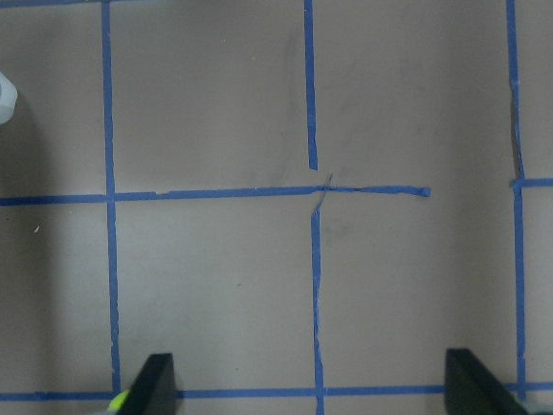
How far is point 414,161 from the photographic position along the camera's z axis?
0.524m

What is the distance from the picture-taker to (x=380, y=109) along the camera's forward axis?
523 mm

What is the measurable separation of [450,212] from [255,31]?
31.4 centimetres

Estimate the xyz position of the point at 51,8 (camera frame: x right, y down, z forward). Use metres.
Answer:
(-0.272, -0.241, 0.528)

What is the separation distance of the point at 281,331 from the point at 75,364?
0.254 metres

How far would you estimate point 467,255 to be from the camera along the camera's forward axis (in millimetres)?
526

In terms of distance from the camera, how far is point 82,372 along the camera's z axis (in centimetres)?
53.9

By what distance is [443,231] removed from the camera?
0.525 metres

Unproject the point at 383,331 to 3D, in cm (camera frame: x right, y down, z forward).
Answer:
(12.7, 14.7, 53.0)

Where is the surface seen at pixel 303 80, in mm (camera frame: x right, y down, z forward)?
(32, -150, 524)

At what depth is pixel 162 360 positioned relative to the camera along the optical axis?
0.460ft

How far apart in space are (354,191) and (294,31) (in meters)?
0.203

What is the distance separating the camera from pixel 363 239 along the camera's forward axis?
52.8 centimetres

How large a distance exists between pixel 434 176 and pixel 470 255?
102 millimetres

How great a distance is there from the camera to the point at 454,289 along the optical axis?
52.7 cm

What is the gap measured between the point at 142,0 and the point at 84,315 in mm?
385

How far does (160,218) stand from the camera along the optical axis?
532mm

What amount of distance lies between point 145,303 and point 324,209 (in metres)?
0.242
